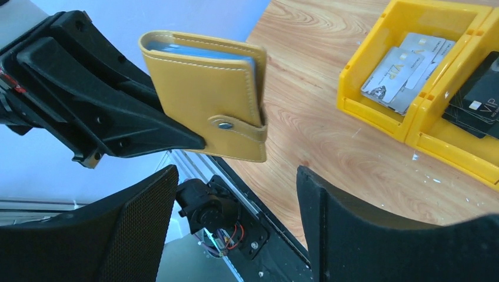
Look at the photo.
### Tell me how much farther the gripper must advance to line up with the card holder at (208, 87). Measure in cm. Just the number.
3.6

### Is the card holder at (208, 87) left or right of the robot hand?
left

